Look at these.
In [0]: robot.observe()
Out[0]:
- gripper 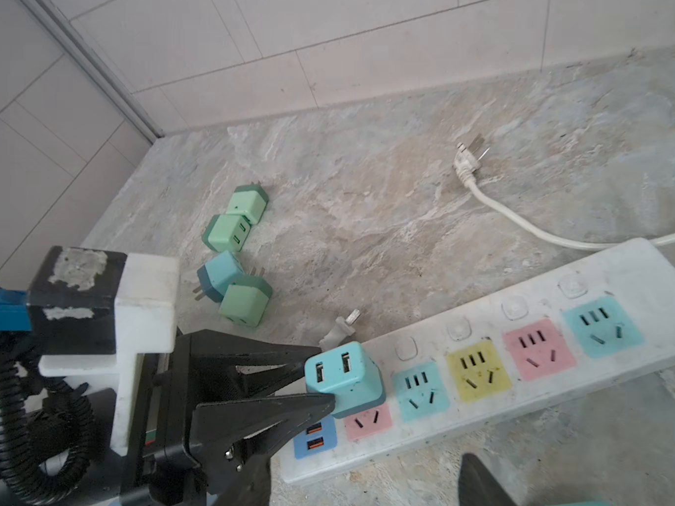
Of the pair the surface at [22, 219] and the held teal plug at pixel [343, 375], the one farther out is the surface at [22, 219].
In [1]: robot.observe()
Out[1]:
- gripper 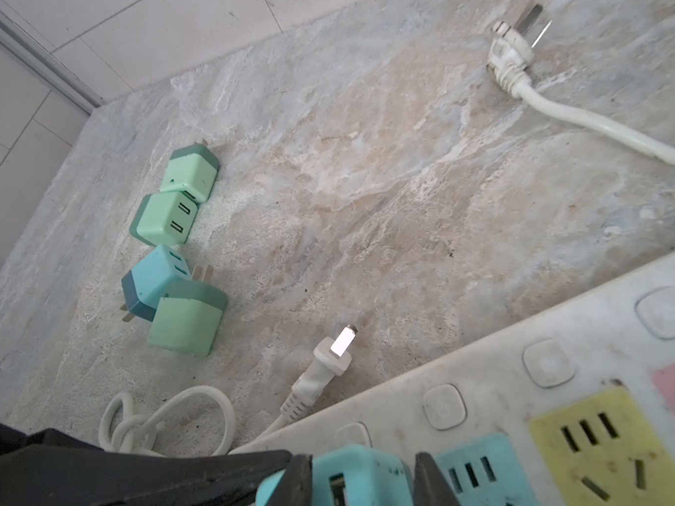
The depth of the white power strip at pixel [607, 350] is 11.3 cm.
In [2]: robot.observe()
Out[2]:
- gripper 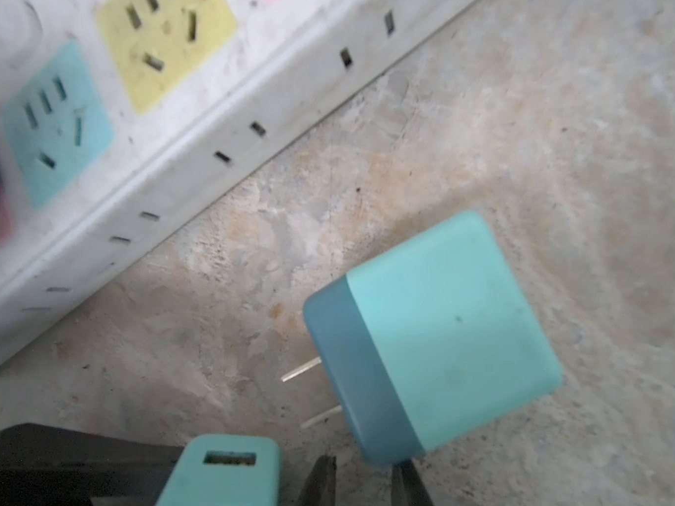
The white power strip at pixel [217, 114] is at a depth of 9.1 cm.
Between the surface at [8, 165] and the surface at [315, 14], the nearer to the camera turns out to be the surface at [315, 14].
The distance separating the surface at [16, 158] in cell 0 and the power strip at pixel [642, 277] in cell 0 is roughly 84.6 cm.
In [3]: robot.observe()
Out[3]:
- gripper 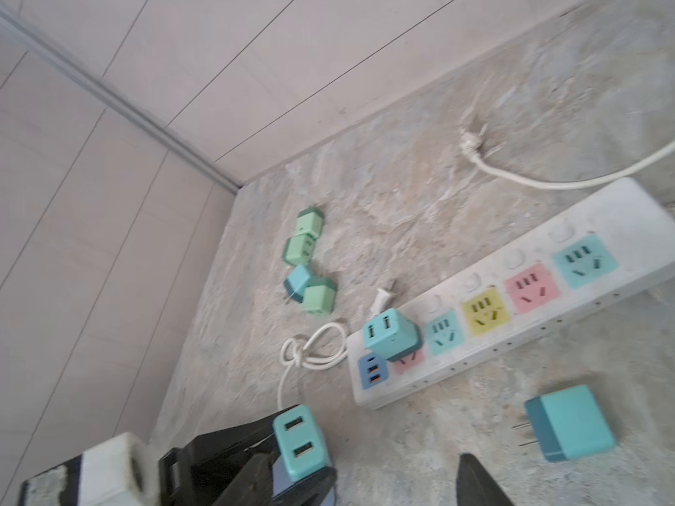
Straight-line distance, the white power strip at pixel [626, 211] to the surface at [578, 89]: 18.3 cm.
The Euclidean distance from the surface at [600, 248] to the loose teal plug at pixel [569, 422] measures 12.7 cm.
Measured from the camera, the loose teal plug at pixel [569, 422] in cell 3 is 21.7 cm away.
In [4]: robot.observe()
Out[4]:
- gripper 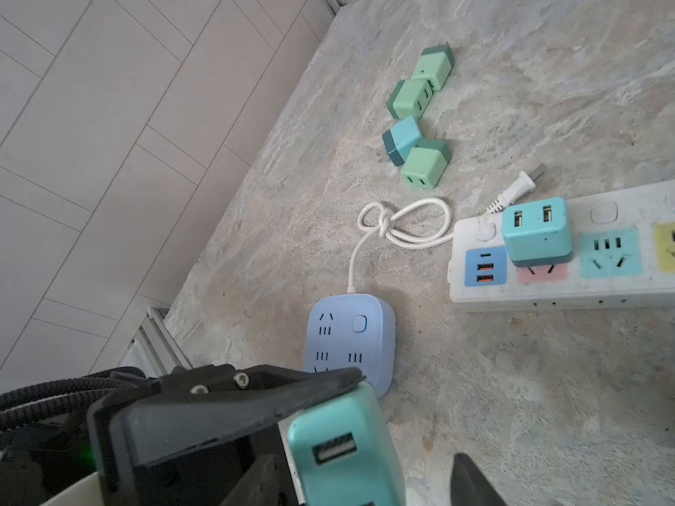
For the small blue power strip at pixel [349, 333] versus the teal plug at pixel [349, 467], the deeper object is the small blue power strip.
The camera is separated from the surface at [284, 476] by 17.0 cm.
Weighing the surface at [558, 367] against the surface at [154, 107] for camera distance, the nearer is the surface at [558, 367].
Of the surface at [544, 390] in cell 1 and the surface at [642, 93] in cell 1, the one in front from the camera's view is the surface at [544, 390] in cell 1.
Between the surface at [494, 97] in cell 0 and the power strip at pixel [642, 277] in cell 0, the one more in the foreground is the power strip at pixel [642, 277] in cell 0.
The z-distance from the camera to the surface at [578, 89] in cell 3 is 36.3 cm.
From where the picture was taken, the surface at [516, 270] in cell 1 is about 17.1 cm away.
